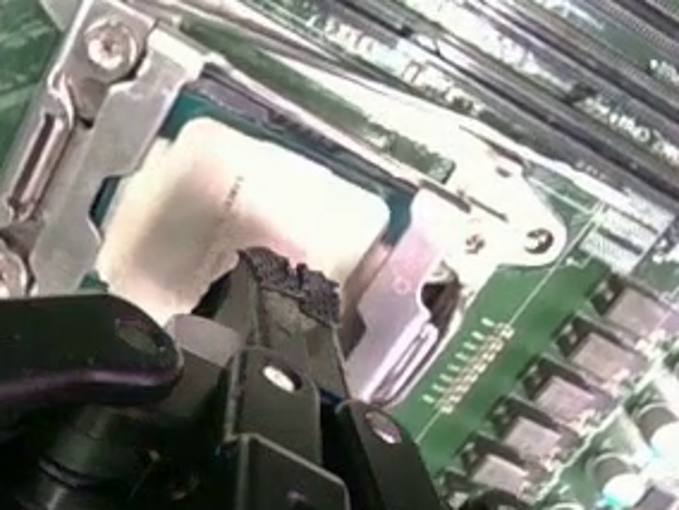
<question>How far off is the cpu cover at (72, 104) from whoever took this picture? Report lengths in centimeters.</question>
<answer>The distance from the camera to the cpu cover at (72, 104) is 15.5 centimeters.</answer>
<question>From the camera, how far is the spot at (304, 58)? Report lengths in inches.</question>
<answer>The spot at (304, 58) is at a depth of 6.2 inches.</answer>
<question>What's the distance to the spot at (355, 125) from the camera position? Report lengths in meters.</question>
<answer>In camera coordinates, the spot at (355, 125) has a depth of 0.163 meters.</answer>
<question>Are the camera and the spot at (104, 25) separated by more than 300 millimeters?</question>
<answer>No</answer>
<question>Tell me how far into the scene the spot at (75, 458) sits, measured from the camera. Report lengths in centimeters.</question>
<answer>The distance between the lens and the spot at (75, 458) is 10.1 centimeters.</answer>
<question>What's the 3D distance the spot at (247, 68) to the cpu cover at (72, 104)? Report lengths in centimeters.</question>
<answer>In the real scene, the spot at (247, 68) and the cpu cover at (72, 104) are separated by 2.9 centimeters, point to point.</answer>
